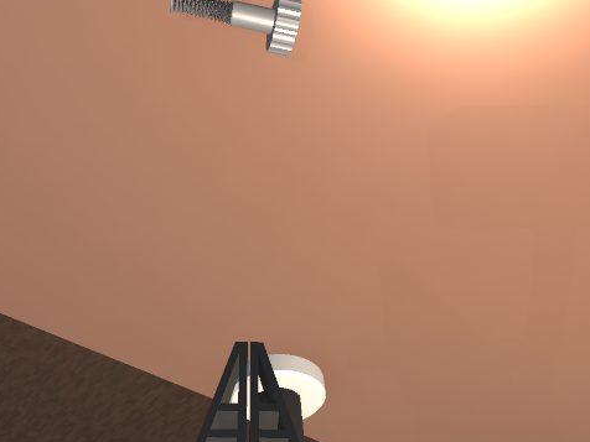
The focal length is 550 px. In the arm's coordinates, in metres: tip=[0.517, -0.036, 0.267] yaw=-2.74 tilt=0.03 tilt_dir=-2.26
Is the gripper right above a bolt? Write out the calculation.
Bolt: pixel (248, 16)
Spot straight below the gripper: (243, 29)
Offset right in the picture: about 0.002 m
Offset up in the picture: about 0.013 m
Picture right, in the arm's axes = (cos(yaw), sin(yaw)) = (cos(-2.74), sin(-2.74)) = (-0.920, -0.391)
Picture up, in the arm's axes = (-sin(yaw), cos(yaw)) = (0.391, -0.920)
Move = offset right * picture right + offset up * picture up = 0.002 * (-0.920, -0.391) + 0.013 * (0.391, -0.920) = (0.003, -0.013) m
Target = tip + move = (0.517, -0.036) + (0.003, -0.013) = (0.520, -0.049) m
Distance to move = sqrt(0.003^2 + (-0.013)^2) = 0.013 m
Lined up (within 0.02 m)? 0.013 < 0.02, so yes
